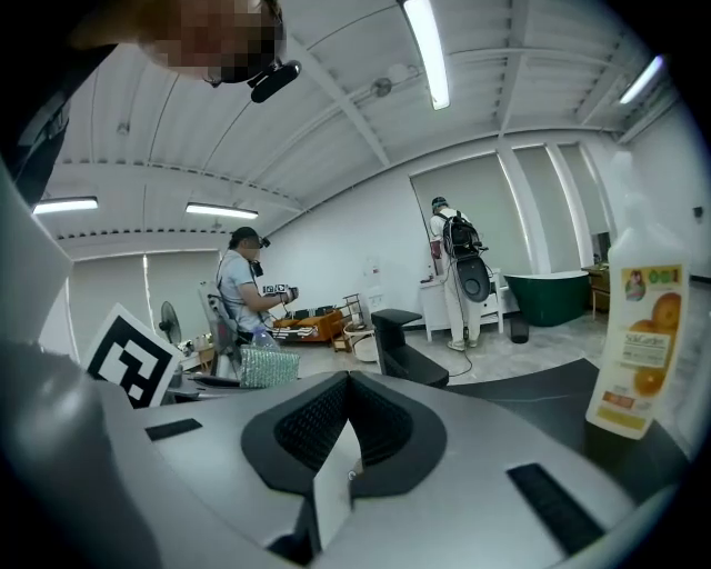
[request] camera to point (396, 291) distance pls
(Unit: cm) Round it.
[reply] 248 centimetres, roughly.
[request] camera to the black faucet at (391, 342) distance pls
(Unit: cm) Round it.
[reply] 25 centimetres, roughly.
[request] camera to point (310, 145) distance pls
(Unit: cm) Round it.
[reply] 165 centimetres, roughly.
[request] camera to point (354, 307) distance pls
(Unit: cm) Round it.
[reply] 280 centimetres, roughly.
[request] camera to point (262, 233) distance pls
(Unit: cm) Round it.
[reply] 362 centimetres, roughly.
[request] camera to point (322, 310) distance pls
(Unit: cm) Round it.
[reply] 296 centimetres, roughly.
